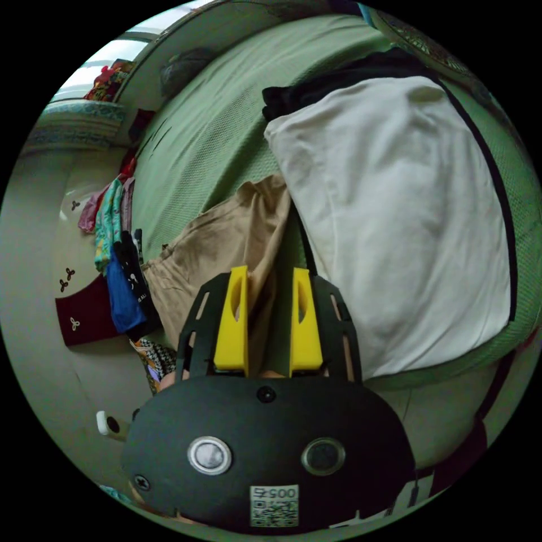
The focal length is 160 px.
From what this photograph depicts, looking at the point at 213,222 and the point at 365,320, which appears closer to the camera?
the point at 365,320

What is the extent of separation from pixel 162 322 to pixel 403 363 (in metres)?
0.705

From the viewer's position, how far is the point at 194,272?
0.356 metres

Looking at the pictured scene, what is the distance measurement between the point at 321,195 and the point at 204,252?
26.3 cm

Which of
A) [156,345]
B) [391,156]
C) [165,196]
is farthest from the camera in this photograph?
[156,345]

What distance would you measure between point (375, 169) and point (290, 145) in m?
0.098

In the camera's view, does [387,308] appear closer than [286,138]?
Yes

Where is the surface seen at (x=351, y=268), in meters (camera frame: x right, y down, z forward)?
(0.074, -0.007, 0.139)

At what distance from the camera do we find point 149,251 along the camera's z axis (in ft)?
1.642

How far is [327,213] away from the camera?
15.0cm

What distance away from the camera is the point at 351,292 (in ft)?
0.452

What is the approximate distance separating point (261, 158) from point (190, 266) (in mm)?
283

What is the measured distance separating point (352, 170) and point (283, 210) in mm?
98

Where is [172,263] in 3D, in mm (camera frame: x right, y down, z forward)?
(-280, -33, 390)

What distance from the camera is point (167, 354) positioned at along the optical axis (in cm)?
83.2

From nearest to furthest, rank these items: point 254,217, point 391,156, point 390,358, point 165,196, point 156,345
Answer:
1. point 391,156
2. point 390,358
3. point 254,217
4. point 165,196
5. point 156,345

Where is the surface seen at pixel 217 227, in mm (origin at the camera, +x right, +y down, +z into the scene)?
(-107, -92, 286)

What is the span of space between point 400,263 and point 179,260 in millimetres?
433

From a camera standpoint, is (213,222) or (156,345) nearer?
(213,222)

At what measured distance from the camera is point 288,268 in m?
0.210

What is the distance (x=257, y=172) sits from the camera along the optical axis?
0.755 ft

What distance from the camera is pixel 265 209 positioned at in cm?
21.2

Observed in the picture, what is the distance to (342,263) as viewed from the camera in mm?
143
